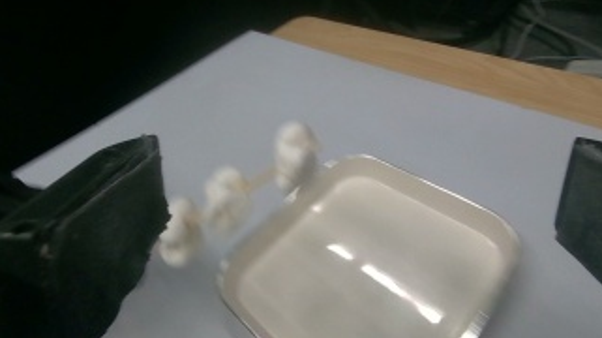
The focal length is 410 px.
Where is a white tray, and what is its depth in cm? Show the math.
Pixel: (370, 273)
Opposite edges: (263, 226), (481, 328)
Size in pixels = sqrt((481 - 263)**2 + (328 - 226)**2) = 241 px
True size ~ 15.1 cm
Distance = focal length * true size / size in pixels = 410 * 15.1 / 241 = 25.7 cm
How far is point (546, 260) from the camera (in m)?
0.243
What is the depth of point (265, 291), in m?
0.268
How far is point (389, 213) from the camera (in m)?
0.294
